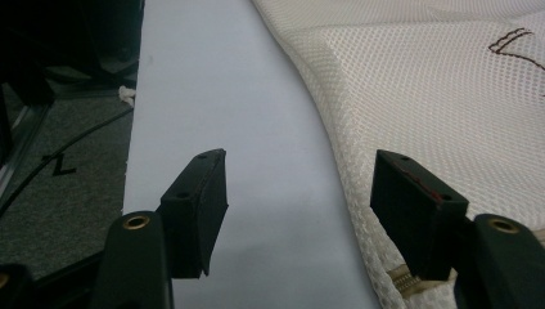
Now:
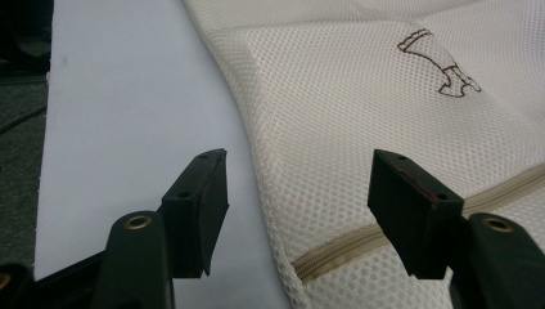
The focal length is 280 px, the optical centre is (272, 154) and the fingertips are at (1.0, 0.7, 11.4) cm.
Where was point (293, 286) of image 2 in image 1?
[392, 299]
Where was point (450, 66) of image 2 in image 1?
out of view
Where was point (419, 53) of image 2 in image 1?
[517, 54]
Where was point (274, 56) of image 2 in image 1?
[354, 54]
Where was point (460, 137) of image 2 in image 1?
out of view
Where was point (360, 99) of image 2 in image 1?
[449, 102]
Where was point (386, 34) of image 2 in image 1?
[475, 34]
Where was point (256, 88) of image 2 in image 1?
[339, 83]
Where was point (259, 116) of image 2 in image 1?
[344, 112]
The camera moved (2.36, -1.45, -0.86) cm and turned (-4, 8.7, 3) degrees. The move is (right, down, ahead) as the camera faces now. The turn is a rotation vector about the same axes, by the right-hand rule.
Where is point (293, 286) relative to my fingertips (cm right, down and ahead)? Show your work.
Match in image 1: (392, 299)
Lens distortion: small
With the camera's turn undone = (392, 299) rotated by (4, -8.7, -3) degrees = (348, 264)
Parallax in x = 348 - 293 = 55 px
Pixels from centre = 348 - 272 = 76 px
Depth = (focal length * move right - pixels from centre * move ahead) / parallax = (280 * 2.36 - 76 * (-0.86)) / 55 = (660.8 - (-65.36)) / 55 = 726.16 / 55 = 13.2 cm
Right of the camera = (x - centre x) * depth / focal length = (293 - 272) * 13.2 / 280 = 1.0 cm
Down from the camera = (y - centre y) * depth / focal length = (286 - 154) * 13.2 / 280 = 6.2 cm
From the fingertips = (right, down, depth) - fingertips = (1.0, 6.2, 13.2) - (1.0, 0.7, 11.4) = (0.0, 5.5, 1.8) cm
Would the fingertips close on that exact spot? no
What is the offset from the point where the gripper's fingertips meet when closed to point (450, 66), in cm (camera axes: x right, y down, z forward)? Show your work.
Match in image 1: out of view, so can't triangulate
Depth by eye ~ 25.1 cm
Right of the camera ~ 16.2 cm
Down from the camera ~ -8.0 cm
From the fingertips = (right, down, depth) - fingertips = (16.2, -8.0, 25.1) - (1.0, 0.7, 11.4) = (15.2, -8.7, 13.7) cm
Would the fingertips close on that exact spot? no
